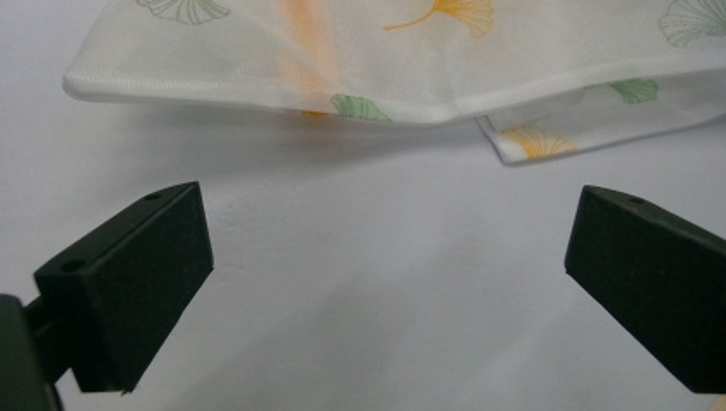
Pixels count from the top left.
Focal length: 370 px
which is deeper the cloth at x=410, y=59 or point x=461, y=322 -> The cloth at x=410, y=59
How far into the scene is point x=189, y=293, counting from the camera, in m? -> Roughly 0.081 m
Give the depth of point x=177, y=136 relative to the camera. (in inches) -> Roughly 7.2 in
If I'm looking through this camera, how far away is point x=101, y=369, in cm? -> Roughly 6.1 cm
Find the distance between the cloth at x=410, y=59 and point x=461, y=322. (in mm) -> Roughly 125 mm
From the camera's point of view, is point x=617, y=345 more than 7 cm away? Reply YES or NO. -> YES
